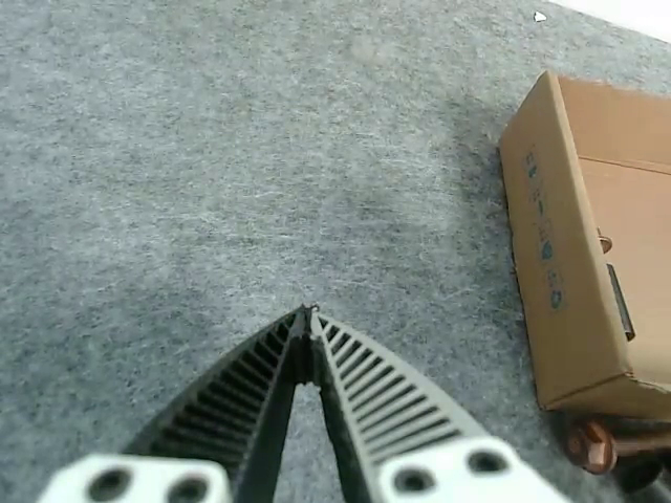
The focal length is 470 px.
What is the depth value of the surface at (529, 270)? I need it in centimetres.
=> 21.4 cm.
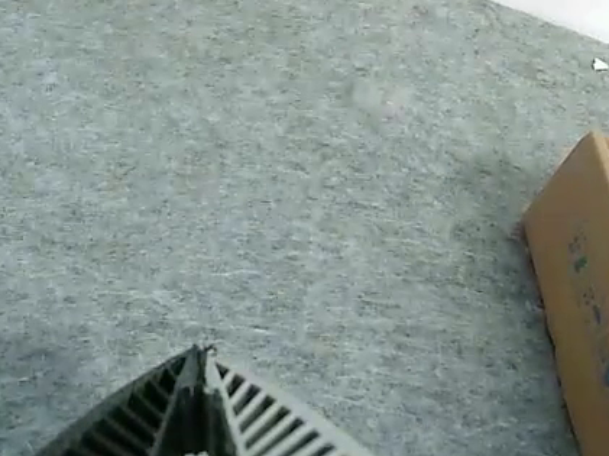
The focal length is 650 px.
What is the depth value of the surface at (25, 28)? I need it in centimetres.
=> 30.3 cm.
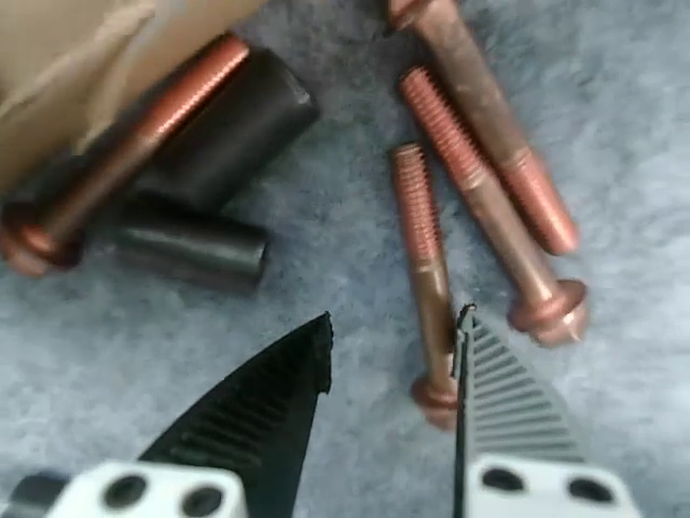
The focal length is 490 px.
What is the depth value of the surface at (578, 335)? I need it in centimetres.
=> 12.4 cm.
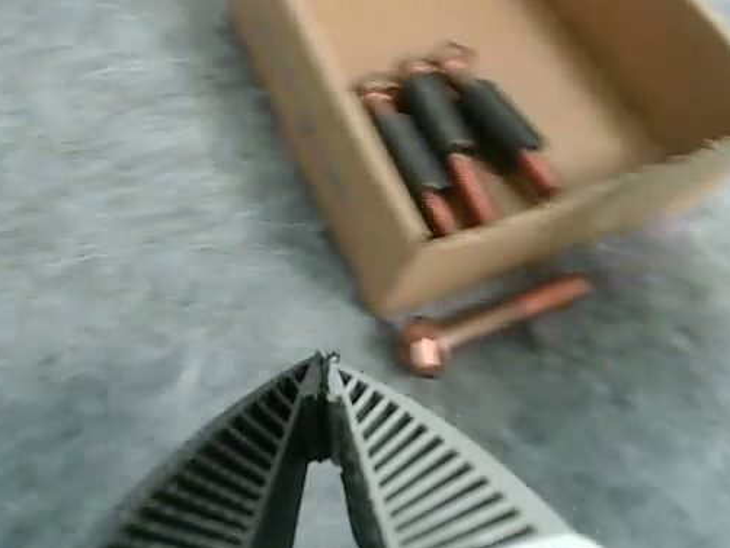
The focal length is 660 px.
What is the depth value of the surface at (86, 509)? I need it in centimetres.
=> 17.1 cm.
